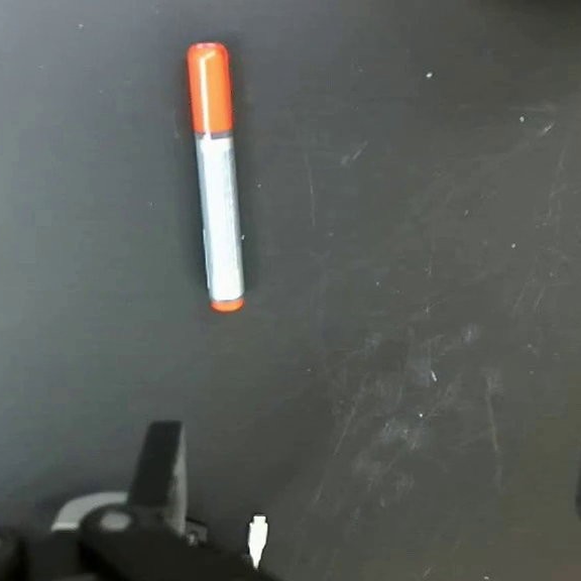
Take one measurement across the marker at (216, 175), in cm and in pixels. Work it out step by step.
Physical size ≈ 13.0 cm
Edge pixels: (207, 43), (226, 311)
Apparent size = √((226 - 207)² + (311 - 43)²) = 269 px
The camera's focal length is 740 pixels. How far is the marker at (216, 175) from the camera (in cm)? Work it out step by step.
Depth = focal length · physical size / apparent size = 740 · 13.0 / 269 = 35.8 cm
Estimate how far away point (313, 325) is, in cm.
42.5
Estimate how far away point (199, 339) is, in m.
0.414
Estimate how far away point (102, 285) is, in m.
0.385
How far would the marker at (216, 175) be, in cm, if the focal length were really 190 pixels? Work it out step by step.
Depth = focal length · physical size / apparent size = 190 · 13.0 / 269 = 9.2 cm
